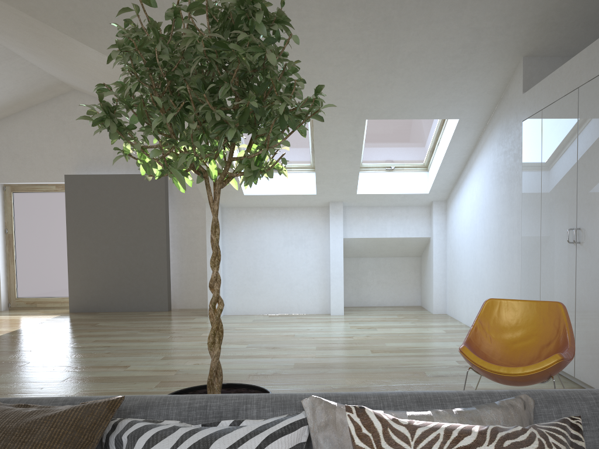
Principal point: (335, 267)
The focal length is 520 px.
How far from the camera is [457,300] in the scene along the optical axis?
731 centimetres

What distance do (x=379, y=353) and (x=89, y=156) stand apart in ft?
20.8

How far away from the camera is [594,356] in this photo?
144 inches

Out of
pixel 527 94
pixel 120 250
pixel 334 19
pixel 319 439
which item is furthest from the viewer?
pixel 120 250

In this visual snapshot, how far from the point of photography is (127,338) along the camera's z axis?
616 centimetres

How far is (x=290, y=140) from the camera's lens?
6.90 meters

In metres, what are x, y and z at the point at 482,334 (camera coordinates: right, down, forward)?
(0.99, 0.45, 3.50)

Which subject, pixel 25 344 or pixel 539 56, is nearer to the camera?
pixel 539 56

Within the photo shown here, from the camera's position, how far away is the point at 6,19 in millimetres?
4859

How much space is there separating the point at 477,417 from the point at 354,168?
19.0 ft

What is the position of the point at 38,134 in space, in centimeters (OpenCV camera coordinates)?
(-494, -222, 865)

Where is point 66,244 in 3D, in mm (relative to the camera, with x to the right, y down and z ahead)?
(-4641, -395, 8955)

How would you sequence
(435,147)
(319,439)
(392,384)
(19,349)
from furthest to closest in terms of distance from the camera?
(435,147) → (19,349) → (392,384) → (319,439)

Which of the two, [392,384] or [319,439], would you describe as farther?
[392,384]

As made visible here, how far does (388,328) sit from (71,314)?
16.9ft

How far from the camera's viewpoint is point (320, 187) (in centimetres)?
735

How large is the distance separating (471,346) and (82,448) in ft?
8.48

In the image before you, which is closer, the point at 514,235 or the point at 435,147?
the point at 514,235

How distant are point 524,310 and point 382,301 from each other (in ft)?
17.8

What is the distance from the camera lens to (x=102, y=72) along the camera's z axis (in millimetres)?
5805

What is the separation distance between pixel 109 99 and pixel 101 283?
294 cm

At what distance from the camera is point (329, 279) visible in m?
8.02

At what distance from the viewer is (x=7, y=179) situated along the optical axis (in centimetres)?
867
